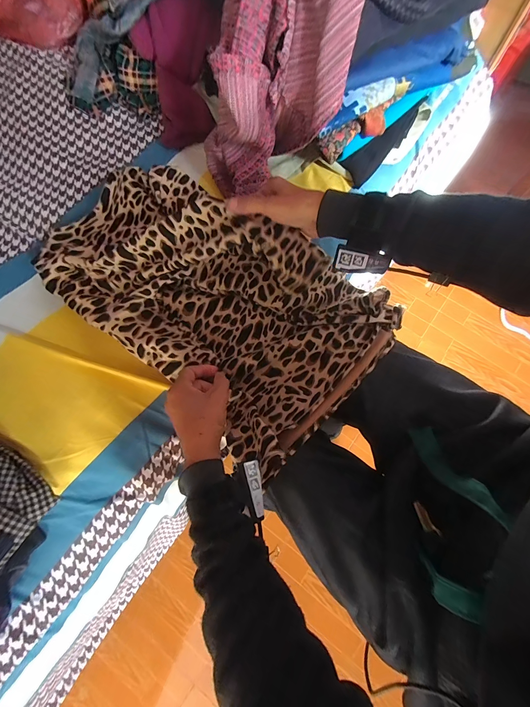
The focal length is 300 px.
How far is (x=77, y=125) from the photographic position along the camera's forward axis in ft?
1.970

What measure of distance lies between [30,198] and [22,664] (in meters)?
0.732

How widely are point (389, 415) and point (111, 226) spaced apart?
1.834 ft

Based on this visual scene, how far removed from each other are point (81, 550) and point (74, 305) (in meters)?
0.361

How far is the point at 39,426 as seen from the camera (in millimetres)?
437

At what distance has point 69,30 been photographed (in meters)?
0.637

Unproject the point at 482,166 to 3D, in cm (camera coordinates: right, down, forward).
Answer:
(80.6, -69.4, 112.9)

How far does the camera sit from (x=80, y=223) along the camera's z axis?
516mm

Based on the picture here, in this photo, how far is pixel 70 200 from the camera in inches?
21.82

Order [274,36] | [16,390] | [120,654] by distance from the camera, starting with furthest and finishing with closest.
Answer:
[120,654] → [16,390] → [274,36]

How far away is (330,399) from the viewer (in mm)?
439

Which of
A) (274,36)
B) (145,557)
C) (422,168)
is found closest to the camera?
(274,36)

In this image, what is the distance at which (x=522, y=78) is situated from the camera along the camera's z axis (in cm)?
117.9

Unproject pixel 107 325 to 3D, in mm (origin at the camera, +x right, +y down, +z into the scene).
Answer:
(-237, -42, 457)

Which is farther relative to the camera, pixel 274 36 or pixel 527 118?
pixel 527 118

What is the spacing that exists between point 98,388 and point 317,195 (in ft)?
1.364

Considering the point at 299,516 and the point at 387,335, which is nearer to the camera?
the point at 299,516

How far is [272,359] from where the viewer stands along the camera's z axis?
1.590 feet

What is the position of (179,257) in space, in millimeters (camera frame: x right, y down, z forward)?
(-129, -145, 459)

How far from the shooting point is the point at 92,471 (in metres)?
0.437

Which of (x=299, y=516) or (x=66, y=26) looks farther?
(x=66, y=26)

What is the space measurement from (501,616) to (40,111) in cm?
102.3

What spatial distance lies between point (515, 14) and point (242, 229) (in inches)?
26.08
